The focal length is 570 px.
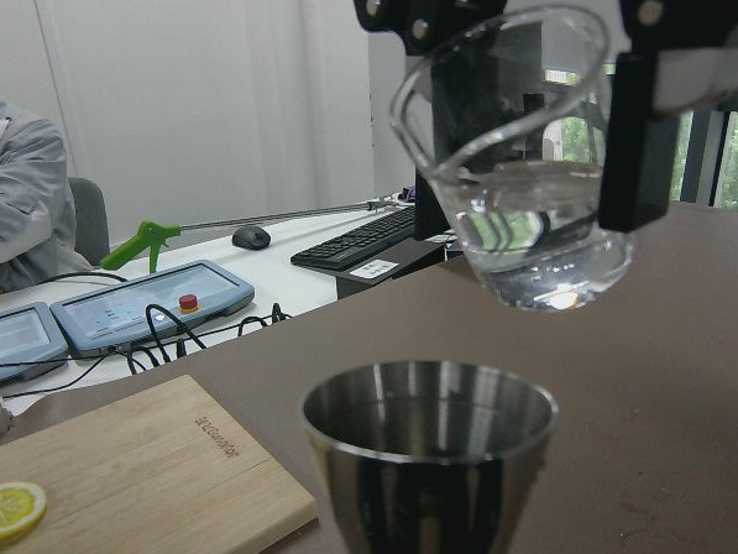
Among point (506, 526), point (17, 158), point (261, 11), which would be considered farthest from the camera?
point (261, 11)

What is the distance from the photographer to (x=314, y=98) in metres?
2.540

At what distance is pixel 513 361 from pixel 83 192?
1344 millimetres

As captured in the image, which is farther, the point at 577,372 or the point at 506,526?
the point at 577,372

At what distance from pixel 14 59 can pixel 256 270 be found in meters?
1.618

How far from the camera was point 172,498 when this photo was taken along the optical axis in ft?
1.402

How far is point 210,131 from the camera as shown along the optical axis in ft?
8.734

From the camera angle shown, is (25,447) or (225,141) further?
(225,141)

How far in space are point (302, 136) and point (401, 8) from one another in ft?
8.405

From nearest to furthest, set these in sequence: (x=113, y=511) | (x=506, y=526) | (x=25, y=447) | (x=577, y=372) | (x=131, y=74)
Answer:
1. (x=506, y=526)
2. (x=113, y=511)
3. (x=25, y=447)
4. (x=577, y=372)
5. (x=131, y=74)

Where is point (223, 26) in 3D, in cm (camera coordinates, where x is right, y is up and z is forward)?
(-64.9, 111.4, 258.1)

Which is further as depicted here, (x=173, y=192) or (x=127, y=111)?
(x=173, y=192)

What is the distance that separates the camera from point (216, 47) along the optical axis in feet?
8.491

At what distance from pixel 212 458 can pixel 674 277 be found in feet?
2.186

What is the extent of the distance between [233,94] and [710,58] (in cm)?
278.0

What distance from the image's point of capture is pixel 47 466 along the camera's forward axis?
1.538 feet

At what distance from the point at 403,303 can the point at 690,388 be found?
348 mm

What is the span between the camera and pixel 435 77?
0.155 meters

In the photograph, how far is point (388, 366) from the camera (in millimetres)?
253

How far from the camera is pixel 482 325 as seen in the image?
27.49 inches

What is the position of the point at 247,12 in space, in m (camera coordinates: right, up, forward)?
(-0.548, 1.194, 2.626)

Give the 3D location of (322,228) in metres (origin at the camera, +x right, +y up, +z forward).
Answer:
(-0.119, 0.123, 1.459)

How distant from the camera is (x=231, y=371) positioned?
2.045 ft
